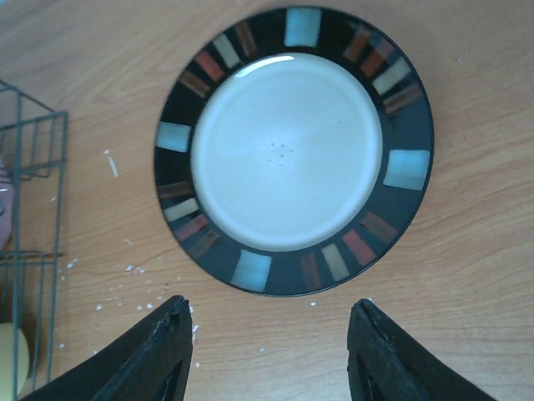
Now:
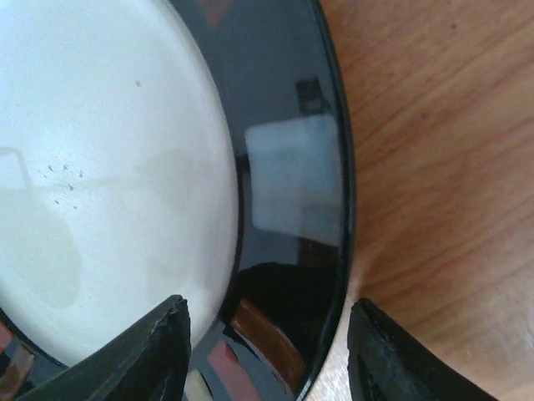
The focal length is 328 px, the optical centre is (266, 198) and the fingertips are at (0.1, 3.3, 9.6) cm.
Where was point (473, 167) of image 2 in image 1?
[463, 184]
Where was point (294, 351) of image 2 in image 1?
[393, 229]
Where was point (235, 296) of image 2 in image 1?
[364, 211]
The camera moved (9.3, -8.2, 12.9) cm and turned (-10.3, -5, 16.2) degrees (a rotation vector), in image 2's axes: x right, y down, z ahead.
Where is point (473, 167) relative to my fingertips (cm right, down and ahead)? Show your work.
In image 1: (463, 184)
Lens distortion: small
Corrected for the turn = (463, 184) rotated by (10.3, 5, -16.2) degrees = (491, 57)
Disparity in y = 57 - 167 = -110 px
Pixels from centre = 57 - 198 = -141 px
Depth = (focal length · move down - pixels from centre · move ahead) / disparity = (328 · (-8.2) - (-141) · 12.9) / (-110) = (-2689.6 - (-1818.9)) / (-110) = -870.7 / (-110) = 7.9 cm
Right of the camera = (x - centre x) · depth / focal length = (473 - 266) · 7.9 / 328 = 5.0 cm
Down from the camera = (y - centre y) · depth / focal length = (167 - 198) · 7.9 / 328 = -0.7 cm
From the fingertips = (right, down, depth) - fingertips = (5.0, -0.7, 7.9) - (0.1, 3.3, 9.6) = (4.9, -4.0, -1.7) cm
Would closing now pinch that exact spot? no
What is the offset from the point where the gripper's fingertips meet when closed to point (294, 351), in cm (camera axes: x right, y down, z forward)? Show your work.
In image 1: (393, 229)
Lens distortion: small
Corrected for the turn = (393, 229) rotated by (10.3, 5, -16.2) degrees = (424, 128)
Disparity in y = 128 - 351 = -223 px
Pixels from centre = 128 - 198 = -70 px
Depth = (focal length · move down - pixels from centre · move ahead) / disparity = (328 · (-8.2) - (-70) · 12.9) / (-223) = (-2689.6 - (-903)) / (-223) = -1786.6 / (-223) = 8.0 cm
Right of the camera = (x - centre x) · depth / focal length = (294 - 266) · 8.0 / 328 = 0.7 cm
Down from the camera = (y - centre y) · depth / focal length = (351 - 198) · 8.0 / 328 = 3.7 cm
From the fingertips = (right, down, depth) - fingertips = (0.7, 3.7, 8.0) - (0.1, 3.3, 9.6) = (0.6, 0.4, -1.6) cm
Would closing now pinch that exact spot? yes
